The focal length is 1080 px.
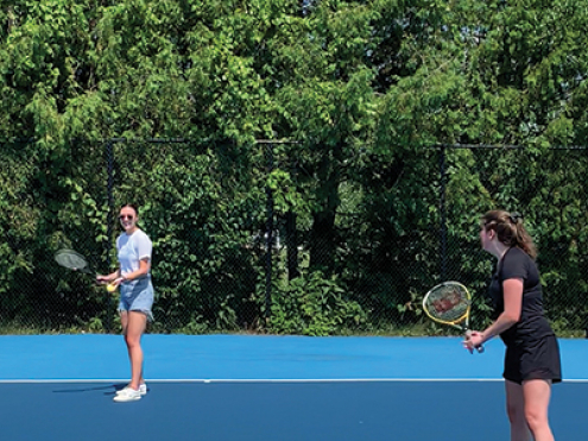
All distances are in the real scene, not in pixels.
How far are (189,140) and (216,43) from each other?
1.33m

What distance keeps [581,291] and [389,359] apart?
373 cm

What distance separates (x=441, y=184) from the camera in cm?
1431

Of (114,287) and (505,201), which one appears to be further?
(505,201)

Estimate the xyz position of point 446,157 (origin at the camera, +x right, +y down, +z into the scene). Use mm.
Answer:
(2003, -830, 14359)

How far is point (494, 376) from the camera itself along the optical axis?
10.7m

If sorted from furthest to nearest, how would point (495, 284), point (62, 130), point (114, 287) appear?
point (62, 130), point (114, 287), point (495, 284)

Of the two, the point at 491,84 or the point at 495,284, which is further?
the point at 491,84

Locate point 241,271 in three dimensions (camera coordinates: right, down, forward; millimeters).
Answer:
(-701, 685, 14508)

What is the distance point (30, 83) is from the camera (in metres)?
14.4

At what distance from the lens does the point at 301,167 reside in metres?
14.5

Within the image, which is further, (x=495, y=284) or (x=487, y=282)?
(x=487, y=282)

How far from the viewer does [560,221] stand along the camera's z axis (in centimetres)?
1429

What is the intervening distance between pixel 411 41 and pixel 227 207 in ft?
11.1

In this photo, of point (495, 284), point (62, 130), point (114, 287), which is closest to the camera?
point (495, 284)

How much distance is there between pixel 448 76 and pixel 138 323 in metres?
6.19

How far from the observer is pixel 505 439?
7.54 meters

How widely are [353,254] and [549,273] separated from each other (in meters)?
2.59

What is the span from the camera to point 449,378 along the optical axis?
10.6m

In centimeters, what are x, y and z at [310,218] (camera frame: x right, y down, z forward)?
(22, -3, 1456)

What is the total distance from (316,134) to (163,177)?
6.85ft

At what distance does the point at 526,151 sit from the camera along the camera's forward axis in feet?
47.0

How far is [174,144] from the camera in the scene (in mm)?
14235
